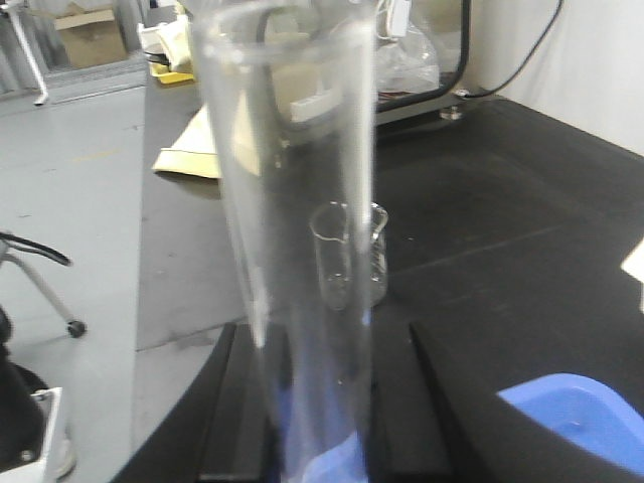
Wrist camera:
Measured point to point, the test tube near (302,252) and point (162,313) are 52.4cm apart.
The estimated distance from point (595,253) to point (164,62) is 132.5cm.
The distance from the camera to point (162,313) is 56.9cm.
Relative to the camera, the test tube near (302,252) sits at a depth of 8.5cm.
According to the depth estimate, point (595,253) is 59.9cm from the camera.
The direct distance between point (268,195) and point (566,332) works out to 49.7cm.
